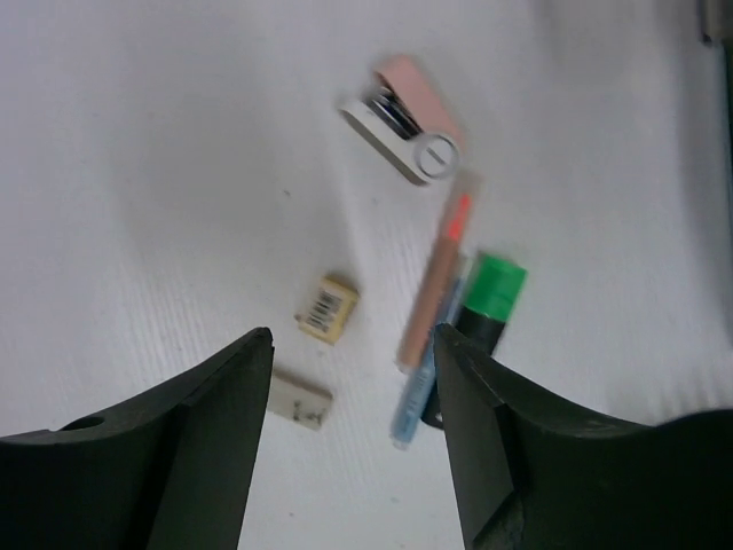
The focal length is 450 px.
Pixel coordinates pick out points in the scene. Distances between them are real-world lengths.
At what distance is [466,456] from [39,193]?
257 mm

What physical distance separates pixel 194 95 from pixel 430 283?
163 mm

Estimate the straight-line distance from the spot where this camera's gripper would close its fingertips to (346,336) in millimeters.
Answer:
115

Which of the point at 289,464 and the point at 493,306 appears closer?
the point at 493,306

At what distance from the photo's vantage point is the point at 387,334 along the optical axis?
0.26 m

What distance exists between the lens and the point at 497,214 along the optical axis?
0.26m

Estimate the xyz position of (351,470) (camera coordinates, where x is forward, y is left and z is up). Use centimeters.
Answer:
(27.5, 1.1, -11.7)

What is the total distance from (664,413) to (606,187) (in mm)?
149

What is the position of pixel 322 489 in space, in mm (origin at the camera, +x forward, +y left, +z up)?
(275, 28, -129)

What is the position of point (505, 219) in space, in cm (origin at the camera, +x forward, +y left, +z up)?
(26.0, -7.9, 3.4)

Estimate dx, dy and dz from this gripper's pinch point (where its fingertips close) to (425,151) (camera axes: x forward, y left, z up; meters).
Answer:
(0.076, -0.033, 0.082)

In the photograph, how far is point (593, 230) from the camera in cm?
26.4

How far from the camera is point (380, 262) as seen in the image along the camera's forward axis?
0.26m

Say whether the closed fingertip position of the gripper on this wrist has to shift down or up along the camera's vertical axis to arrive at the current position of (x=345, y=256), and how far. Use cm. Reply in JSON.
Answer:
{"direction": "up", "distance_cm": 3.2}

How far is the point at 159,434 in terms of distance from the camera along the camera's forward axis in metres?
0.07

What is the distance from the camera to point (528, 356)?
273mm

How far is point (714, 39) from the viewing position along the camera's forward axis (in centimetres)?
25.1

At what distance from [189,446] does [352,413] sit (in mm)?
196

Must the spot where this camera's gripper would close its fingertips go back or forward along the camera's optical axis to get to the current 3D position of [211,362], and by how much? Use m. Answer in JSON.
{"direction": "back", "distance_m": 0.039}

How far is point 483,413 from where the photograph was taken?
8.6cm

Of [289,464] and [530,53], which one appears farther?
[289,464]

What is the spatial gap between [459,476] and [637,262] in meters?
0.22

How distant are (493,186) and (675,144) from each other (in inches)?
4.35

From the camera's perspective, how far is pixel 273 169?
0.25m

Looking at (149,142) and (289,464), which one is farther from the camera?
(289,464)
